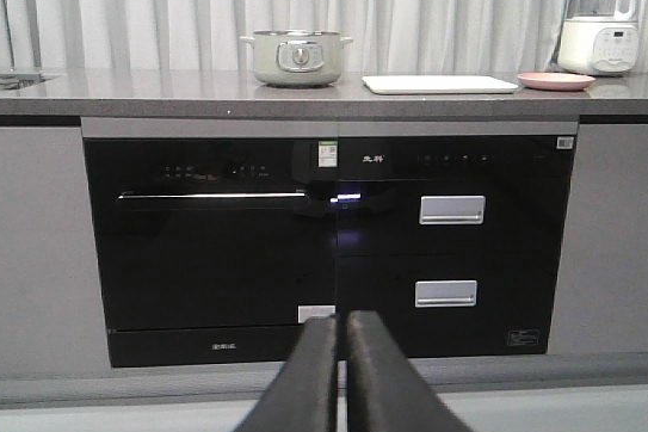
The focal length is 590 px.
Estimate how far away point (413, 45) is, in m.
1.953
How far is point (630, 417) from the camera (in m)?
1.571
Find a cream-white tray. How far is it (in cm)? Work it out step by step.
Pixel: (440, 84)
Edges: (364, 85), (518, 85)
Size in pixels = 518 - 364 = 154 px
Actual size ≈ 39.9 cm
Depth = focal length * actual size / size in pixels = 590 * 39.9 / 154 = 152.9 cm
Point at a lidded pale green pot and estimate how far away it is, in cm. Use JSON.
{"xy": [297, 57], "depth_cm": 149.1}
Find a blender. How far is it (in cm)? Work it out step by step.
Pixel: (602, 16)
Edges: (565, 10), (639, 17)
Size in pixels = sqrt((639 - 565)^2 + (17 - 10)^2) = 74 px
Actual size ≈ 22.3 cm
Depth = focal length * actual size / size in pixels = 590 * 22.3 / 74 = 177.8 cm
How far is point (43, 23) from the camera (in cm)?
188.2
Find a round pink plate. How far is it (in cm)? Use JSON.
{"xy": [554, 80], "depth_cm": 153.8}
